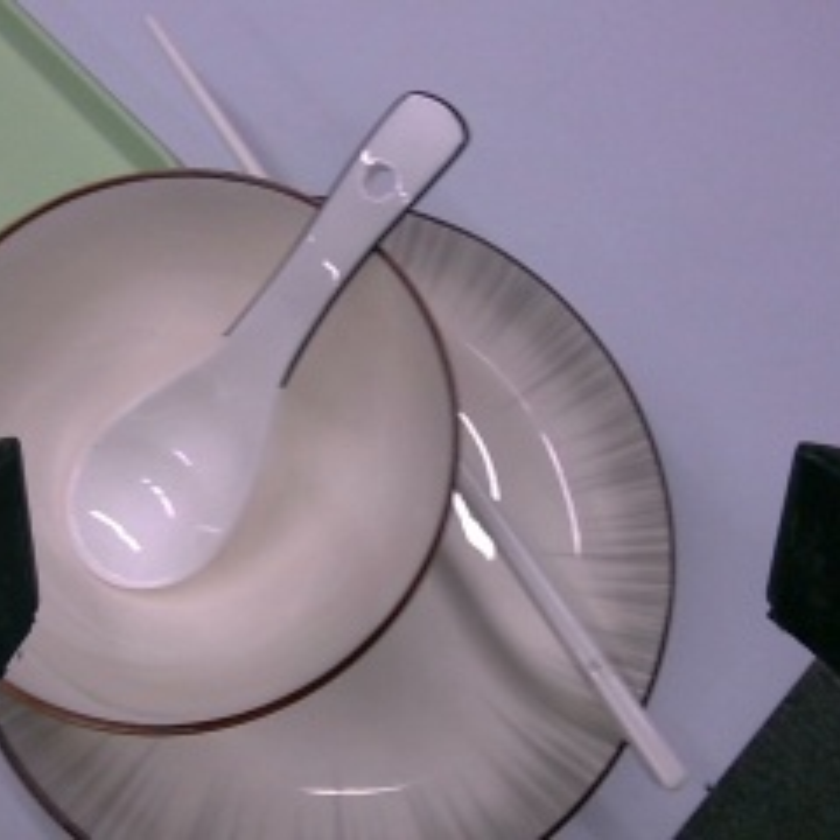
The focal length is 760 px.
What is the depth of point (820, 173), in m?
0.26
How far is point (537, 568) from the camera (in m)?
0.21
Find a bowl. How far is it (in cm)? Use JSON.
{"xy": [348, 498], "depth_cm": 19.6}
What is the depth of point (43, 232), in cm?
16.2
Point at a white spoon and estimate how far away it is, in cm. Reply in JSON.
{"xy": [250, 376], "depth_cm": 17.5}
